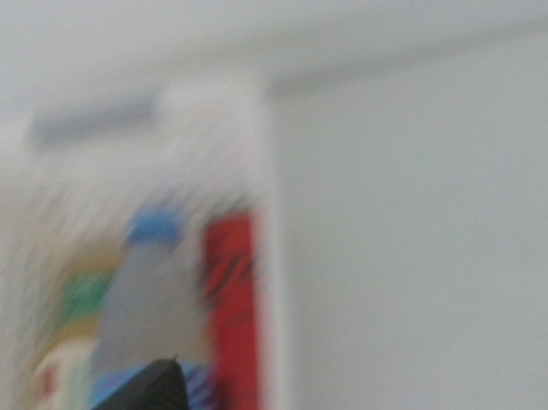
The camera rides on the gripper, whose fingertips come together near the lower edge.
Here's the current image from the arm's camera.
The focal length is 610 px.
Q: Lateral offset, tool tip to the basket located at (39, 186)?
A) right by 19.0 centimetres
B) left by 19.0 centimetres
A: B
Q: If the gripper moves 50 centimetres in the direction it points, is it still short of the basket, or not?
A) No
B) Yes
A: A
